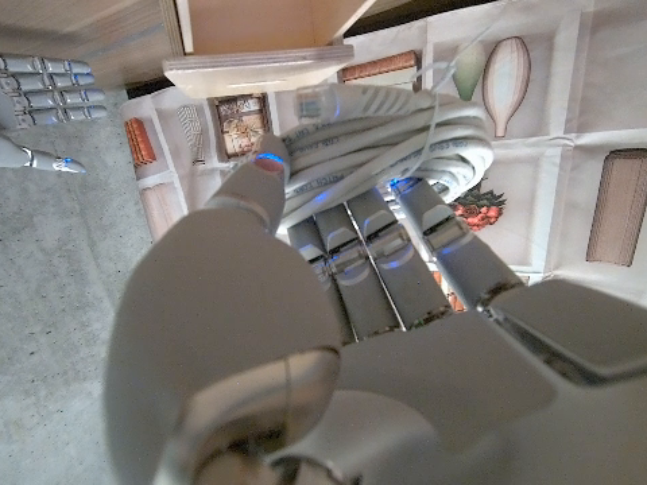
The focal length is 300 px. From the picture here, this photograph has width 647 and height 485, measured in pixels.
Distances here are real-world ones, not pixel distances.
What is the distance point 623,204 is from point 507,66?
25.3 cm

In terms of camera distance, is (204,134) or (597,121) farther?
(204,134)

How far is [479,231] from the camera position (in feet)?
1.830

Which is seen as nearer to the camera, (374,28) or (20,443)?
(374,28)

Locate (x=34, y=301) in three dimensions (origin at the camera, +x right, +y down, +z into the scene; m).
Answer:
(-0.773, 0.144, 0.746)

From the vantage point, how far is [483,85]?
49.1cm

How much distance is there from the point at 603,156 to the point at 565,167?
42mm

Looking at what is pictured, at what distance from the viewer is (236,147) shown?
2.347 ft

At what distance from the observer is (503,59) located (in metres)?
0.474

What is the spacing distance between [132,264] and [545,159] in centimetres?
113.7

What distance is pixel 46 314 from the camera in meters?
0.769

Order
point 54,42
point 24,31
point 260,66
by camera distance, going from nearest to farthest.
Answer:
point 260,66
point 24,31
point 54,42

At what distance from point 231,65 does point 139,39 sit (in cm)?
40.0

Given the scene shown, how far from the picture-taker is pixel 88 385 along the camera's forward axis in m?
0.872

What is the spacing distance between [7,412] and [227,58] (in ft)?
3.379

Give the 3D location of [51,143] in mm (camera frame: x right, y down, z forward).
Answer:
(-732, -244, 773)

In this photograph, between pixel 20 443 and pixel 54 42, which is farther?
pixel 20 443

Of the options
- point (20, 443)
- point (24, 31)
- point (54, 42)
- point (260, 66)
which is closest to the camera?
point (260, 66)

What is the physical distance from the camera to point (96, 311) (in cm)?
88.9

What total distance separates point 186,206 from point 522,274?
0.842m

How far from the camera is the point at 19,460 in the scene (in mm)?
725

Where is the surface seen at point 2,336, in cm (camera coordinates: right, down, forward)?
(-80.2, 21.5, 68.8)

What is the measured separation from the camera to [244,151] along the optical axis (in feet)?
2.351
